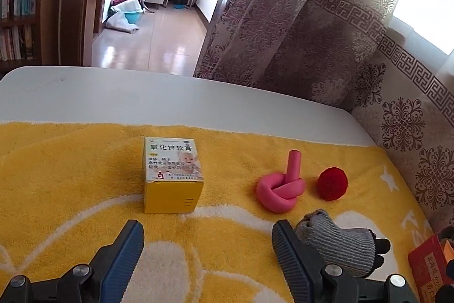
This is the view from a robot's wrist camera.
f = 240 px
width of the yellow medicine box at pixel 173,176 in scene	0.044 metres.
est. distance the knotted pink tube at pixel 281,189 to the red pompom at pixel 332,184	0.075 metres.
distance camera to the red pompom at pixel 332,184	0.252 metres.
farther from viewpoint the knotted pink tube at pixel 281,189 vs the grey-and-black rolled glove at pixel 342,246	The knotted pink tube.
d(the yellow medicine box at pixel 173,176, the grey-and-black rolled glove at pixel 342,246)	0.154 metres.
the yellow medicine box at pixel 173,176 real-world length	0.064 metres.
the yellow medicine box at pixel 173,176 distance to camera	0.172 metres.
